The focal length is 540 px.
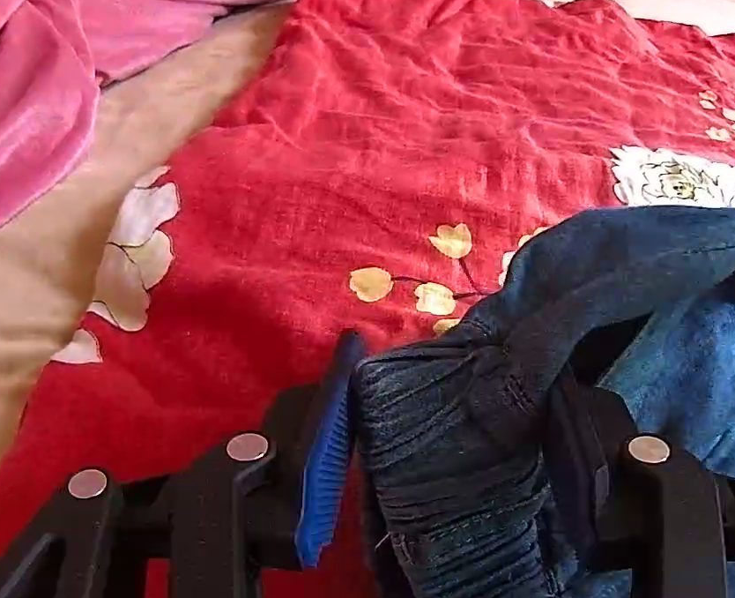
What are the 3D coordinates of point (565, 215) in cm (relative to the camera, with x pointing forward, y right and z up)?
(24.8, 9.5, 3.9)

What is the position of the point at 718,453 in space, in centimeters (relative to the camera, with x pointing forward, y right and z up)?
(14.9, 11.3, -5.7)

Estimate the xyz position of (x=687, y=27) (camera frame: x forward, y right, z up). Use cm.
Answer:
(48.8, 36.6, 30.6)

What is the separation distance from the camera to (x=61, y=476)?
0.506ft

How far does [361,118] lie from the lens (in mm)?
313

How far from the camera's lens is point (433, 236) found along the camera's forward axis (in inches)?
9.32

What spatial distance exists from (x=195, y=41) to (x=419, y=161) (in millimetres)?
317

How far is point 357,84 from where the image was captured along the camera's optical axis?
35.3 centimetres

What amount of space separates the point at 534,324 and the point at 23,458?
17.1cm

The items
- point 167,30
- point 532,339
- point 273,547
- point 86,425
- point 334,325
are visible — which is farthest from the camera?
point 167,30

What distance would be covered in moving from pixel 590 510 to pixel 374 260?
16.4cm

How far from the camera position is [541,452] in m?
0.109

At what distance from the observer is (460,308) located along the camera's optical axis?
21.7 centimetres

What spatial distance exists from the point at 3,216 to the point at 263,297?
188 millimetres

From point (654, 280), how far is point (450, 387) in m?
0.059

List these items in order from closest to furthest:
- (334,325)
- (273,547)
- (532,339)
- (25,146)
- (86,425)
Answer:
1. (273,547)
2. (532,339)
3. (86,425)
4. (334,325)
5. (25,146)

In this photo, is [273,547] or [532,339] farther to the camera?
[532,339]

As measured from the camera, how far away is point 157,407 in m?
0.182

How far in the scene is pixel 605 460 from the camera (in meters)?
0.079

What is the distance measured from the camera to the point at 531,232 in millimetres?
240

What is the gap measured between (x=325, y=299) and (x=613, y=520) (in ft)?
0.510

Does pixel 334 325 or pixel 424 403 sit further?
pixel 334 325

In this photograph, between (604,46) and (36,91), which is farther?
(604,46)
